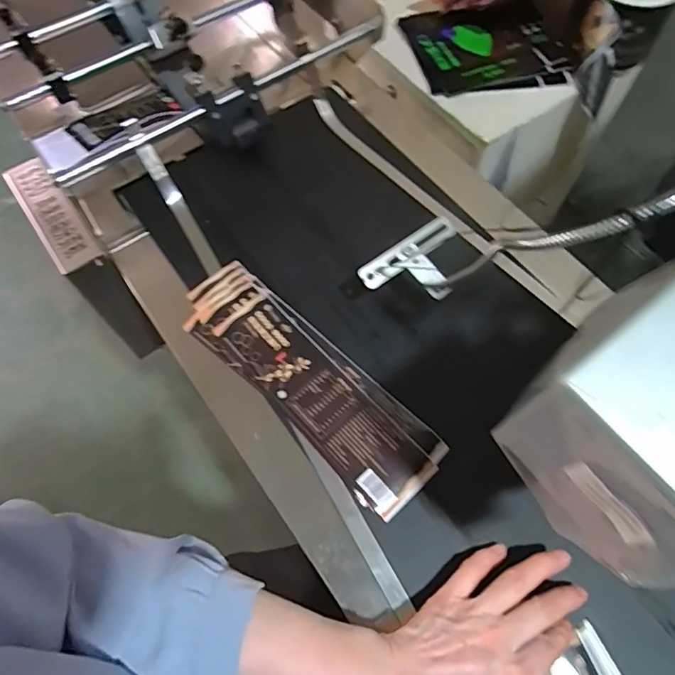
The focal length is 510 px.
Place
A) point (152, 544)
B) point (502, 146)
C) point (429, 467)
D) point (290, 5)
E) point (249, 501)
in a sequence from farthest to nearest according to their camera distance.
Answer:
point (249, 501) → point (502, 146) → point (290, 5) → point (429, 467) → point (152, 544)

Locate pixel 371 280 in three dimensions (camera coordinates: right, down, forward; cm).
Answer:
(3.1, -5.2, 45.7)

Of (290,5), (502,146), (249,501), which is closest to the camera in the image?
(290,5)

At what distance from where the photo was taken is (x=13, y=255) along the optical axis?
50.06 inches

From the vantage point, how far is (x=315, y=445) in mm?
447

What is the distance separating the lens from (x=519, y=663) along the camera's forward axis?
13.19 inches

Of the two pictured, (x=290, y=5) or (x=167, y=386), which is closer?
(x=290, y=5)

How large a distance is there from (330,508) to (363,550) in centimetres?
4.3

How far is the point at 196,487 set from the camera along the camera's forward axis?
1126mm

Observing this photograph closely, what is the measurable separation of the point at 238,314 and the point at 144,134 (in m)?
0.214

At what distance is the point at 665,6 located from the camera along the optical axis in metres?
0.749

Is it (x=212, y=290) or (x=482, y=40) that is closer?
(x=212, y=290)

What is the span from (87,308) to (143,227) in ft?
2.253

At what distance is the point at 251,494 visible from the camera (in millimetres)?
1107

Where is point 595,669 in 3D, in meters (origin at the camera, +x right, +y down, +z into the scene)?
(0.188, 0.242, 0.369)

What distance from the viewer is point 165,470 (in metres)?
1.140

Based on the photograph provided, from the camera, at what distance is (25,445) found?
3.800ft

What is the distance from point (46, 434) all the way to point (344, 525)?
1.003 meters

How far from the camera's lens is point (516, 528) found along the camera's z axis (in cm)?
43.2

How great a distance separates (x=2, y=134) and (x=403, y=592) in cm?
161.4

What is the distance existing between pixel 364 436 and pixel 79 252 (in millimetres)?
349

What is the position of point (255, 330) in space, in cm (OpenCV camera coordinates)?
(-7.9, -0.7, 48.9)
